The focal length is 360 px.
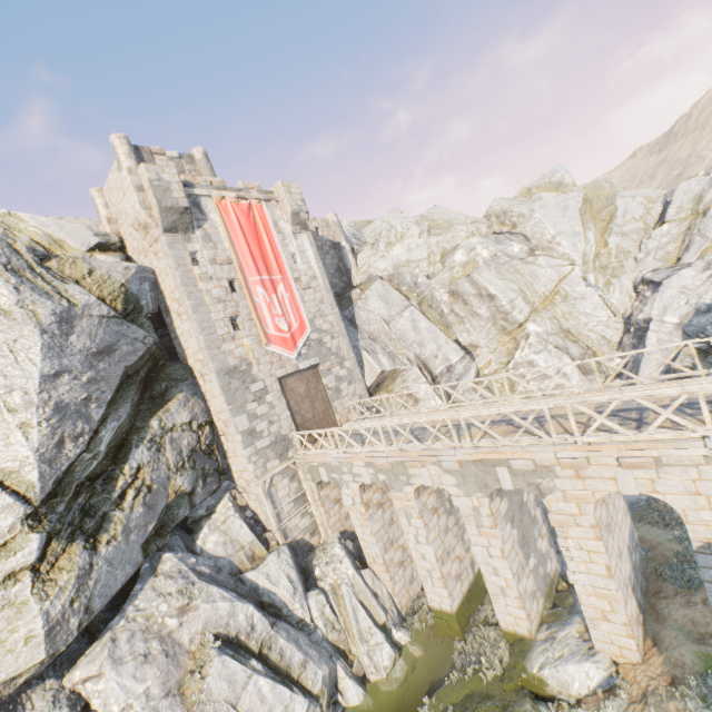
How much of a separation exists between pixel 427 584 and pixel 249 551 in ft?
25.2

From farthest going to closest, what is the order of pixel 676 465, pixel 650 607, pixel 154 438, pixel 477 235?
pixel 477 235 → pixel 154 438 → pixel 650 607 → pixel 676 465

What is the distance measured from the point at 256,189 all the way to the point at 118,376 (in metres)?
12.4

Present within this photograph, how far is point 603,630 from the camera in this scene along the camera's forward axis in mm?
10414

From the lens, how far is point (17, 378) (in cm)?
1131

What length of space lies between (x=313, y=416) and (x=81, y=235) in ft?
46.6

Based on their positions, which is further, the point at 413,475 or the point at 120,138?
the point at 120,138

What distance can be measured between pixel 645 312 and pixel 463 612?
20.0 m

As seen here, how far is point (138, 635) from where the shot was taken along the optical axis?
38.1 feet

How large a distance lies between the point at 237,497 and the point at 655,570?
1695cm

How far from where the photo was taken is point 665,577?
38.9 ft

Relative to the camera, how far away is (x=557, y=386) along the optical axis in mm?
23312

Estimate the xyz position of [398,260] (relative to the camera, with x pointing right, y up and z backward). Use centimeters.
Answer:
(352, 782, -2927)

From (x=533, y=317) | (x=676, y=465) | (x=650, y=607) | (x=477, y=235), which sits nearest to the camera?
(x=676, y=465)

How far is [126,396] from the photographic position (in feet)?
47.1

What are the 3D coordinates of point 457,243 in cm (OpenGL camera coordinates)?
(853, 946, -2983)

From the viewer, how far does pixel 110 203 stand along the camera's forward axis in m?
23.8

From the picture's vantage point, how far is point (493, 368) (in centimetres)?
2558

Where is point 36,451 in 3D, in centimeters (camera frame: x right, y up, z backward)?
(-971, -289, -1080)

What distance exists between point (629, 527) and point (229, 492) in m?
16.3

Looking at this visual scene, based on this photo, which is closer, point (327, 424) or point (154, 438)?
point (154, 438)

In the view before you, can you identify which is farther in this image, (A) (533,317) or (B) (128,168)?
(A) (533,317)

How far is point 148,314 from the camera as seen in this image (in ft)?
53.0
